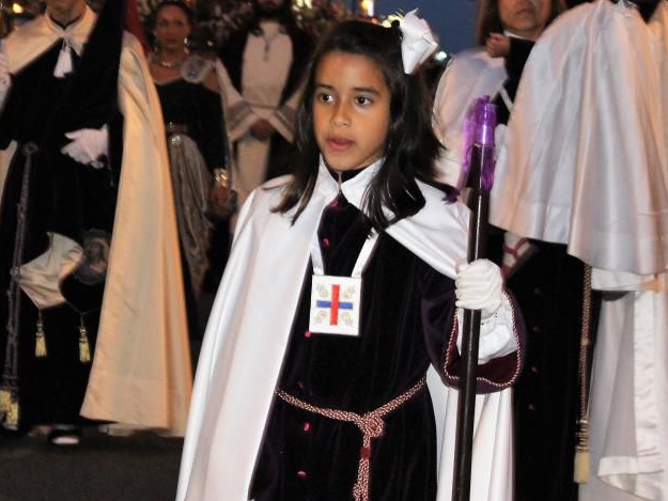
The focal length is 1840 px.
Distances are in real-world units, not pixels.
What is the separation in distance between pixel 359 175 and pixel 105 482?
3341mm

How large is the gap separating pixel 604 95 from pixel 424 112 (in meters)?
2.12

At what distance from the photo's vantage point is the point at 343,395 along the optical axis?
3.96 m

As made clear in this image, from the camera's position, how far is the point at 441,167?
4370 mm

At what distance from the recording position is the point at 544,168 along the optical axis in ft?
20.3

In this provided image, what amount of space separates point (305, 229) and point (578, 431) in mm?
2631

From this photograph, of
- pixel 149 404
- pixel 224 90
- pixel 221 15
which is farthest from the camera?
pixel 221 15

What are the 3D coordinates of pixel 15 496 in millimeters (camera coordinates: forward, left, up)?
(6761, 1170, -903)

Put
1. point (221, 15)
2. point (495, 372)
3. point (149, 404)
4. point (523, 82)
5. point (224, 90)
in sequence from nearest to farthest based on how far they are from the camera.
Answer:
point (495, 372)
point (523, 82)
point (149, 404)
point (224, 90)
point (221, 15)

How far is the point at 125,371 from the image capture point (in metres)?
7.58

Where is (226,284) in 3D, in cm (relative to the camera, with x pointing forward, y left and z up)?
(406, 24, -8)

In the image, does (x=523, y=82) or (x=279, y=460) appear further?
(x=523, y=82)

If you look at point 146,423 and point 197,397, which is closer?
point 197,397

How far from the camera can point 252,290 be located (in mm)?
3975

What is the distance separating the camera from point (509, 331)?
3.77 m

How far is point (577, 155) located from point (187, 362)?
2324 millimetres

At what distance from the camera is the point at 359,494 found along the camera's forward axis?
3.94 m

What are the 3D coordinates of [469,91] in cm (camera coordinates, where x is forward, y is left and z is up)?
(668, -49, 58)

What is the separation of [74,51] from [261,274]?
3873 millimetres

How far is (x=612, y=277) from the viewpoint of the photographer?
6.13 meters

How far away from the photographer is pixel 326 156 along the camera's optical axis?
13.1ft

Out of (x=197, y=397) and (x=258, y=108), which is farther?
(x=258, y=108)

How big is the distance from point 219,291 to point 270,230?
217 mm
